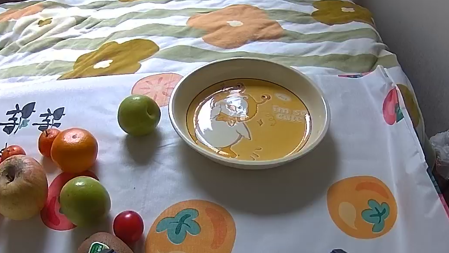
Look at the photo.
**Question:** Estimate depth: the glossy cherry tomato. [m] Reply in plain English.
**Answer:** The camera is 0.307m from the glossy cherry tomato.

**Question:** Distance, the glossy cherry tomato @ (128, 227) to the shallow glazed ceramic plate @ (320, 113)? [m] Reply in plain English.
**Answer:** Approximately 0.269m.

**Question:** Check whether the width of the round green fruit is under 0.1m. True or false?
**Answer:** True.

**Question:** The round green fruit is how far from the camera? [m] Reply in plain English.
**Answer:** It's about 0.377m away.

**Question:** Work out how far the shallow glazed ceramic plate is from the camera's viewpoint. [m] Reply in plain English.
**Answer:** Somewhere near 0.394m.

